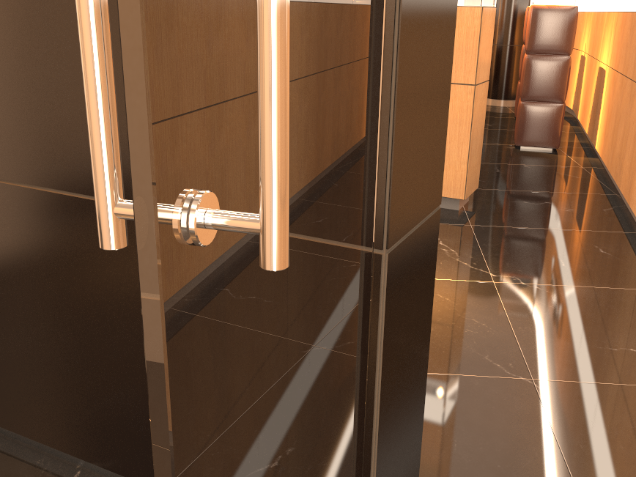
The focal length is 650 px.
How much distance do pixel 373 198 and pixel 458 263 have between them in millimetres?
2643

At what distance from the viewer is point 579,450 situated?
2221 millimetres

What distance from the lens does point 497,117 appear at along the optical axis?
910 centimetres

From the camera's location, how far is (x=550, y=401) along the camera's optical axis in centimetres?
250

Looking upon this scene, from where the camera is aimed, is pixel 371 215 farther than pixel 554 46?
No

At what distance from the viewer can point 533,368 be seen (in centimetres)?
272

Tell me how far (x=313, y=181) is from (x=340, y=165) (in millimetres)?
148

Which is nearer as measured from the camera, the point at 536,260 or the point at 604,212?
the point at 536,260

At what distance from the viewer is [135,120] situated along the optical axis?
18.0 inches

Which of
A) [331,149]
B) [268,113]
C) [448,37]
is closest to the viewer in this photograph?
[268,113]

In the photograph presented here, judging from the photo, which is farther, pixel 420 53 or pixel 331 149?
pixel 420 53

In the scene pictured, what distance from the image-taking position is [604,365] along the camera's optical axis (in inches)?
108

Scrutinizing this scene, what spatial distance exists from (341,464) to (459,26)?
12.3ft

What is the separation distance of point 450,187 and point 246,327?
13.9 feet

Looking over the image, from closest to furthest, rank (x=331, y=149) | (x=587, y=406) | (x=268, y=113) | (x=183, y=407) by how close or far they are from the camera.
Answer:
(x=268, y=113) → (x=183, y=407) → (x=331, y=149) → (x=587, y=406)

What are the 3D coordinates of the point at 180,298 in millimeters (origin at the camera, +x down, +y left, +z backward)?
(48, 111, -529)

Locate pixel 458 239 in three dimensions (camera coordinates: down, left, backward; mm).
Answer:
(10, -918, -4225)

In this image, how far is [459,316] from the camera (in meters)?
3.18

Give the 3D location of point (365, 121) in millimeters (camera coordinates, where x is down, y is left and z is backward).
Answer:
(-207, -84, -1149)

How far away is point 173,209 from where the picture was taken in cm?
50

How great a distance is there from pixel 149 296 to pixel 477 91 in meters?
4.35

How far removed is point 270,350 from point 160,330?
0.27 meters

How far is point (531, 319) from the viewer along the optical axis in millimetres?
3160
